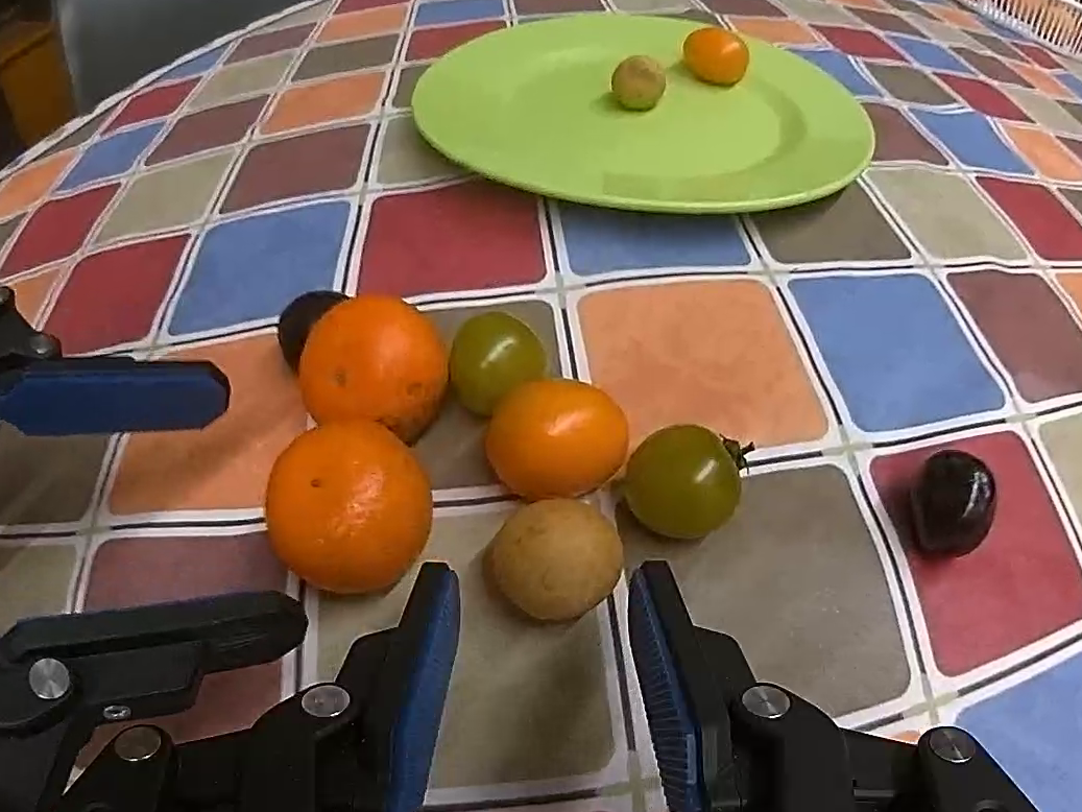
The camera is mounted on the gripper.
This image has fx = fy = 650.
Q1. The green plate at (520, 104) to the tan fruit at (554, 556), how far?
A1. 24.1 centimeters

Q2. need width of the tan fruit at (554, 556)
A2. 2.7 centimeters

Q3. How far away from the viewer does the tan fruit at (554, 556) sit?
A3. 13.1 centimeters

